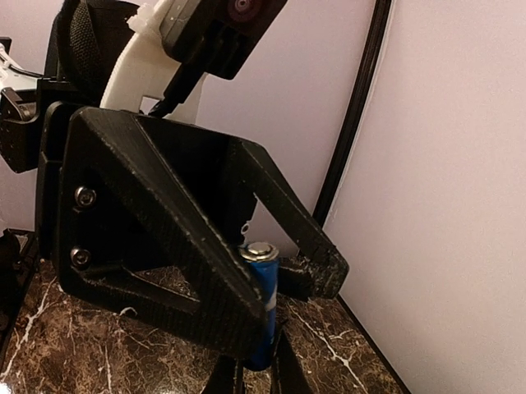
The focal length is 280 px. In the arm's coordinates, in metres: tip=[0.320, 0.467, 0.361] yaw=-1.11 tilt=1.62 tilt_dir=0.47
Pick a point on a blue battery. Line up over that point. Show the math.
Blue battery: pixel (260, 254)
Where the gripper would land: below the picture
Error right in the picture: about -0.011 m
Error up in the picture: about -0.008 m (as if seen from straight overhead; perspective puts the point's pixel above the landing spot)
Picture right, in the arm's axes = (cos(yaw), sin(yaw)) = (cos(-1.11), sin(-1.11)) = (0.445, -0.896)
Picture up, in the arm's axes = (-sin(yaw), cos(yaw)) = (0.896, 0.445)
Move = error right * picture right + error up * picture up = -0.011 * (0.445, -0.896) + (-0.008) * (0.896, 0.445) = (-0.012, 0.006) m
New position = tip + move = (0.320, 0.467) + (-0.012, 0.006) = (0.308, 0.473) m
Distance to move = sqrt((-0.012)^2 + 0.006^2) = 0.013 m
Lined up before the move (within 0.02 m)? 0.013 < 0.02, so yes
